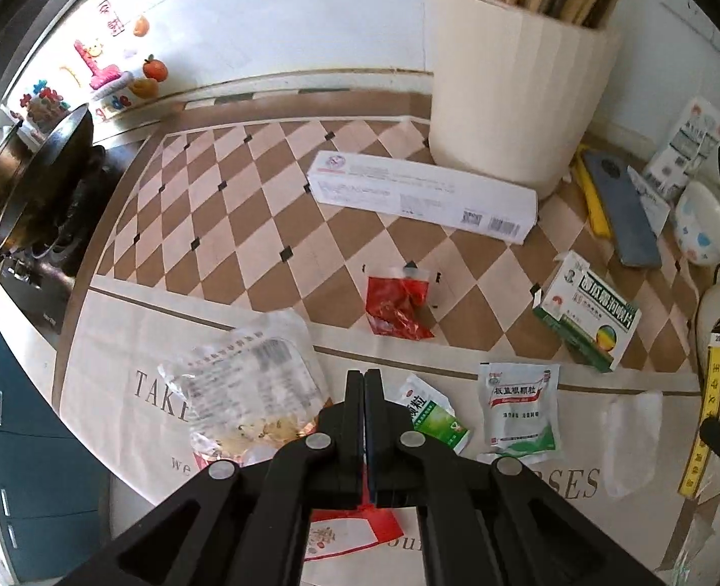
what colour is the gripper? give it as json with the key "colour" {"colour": "black"}
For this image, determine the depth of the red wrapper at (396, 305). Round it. 11 inches
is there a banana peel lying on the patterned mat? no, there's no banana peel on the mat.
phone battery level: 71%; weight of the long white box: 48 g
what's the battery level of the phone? the phone's battery is at 71%.
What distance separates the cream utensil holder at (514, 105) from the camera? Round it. 8 inches
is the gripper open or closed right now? the gripper is closed.
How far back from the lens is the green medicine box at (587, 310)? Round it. 9 inches
